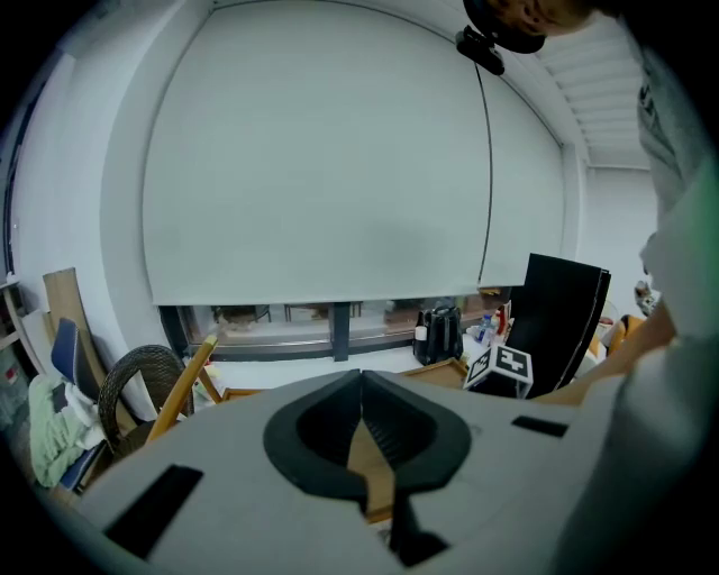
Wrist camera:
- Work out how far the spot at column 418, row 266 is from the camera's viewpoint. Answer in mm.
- 778 mm
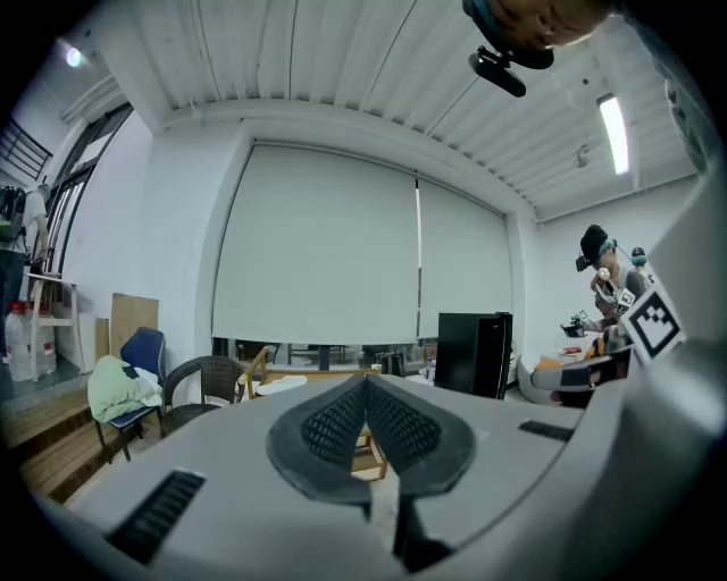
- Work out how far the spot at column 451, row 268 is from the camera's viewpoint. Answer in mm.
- 1784 mm
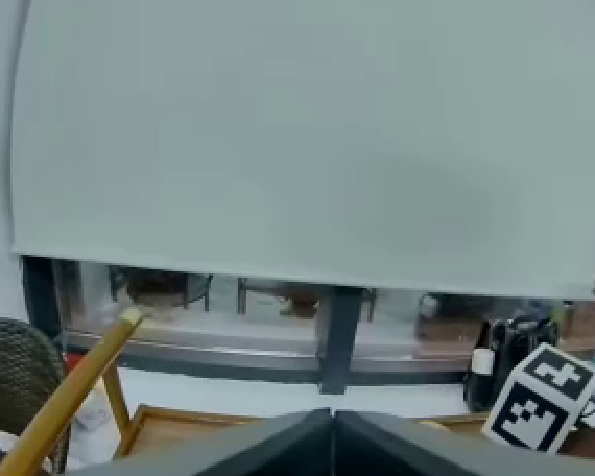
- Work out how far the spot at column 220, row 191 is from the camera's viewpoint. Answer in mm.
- 699 mm
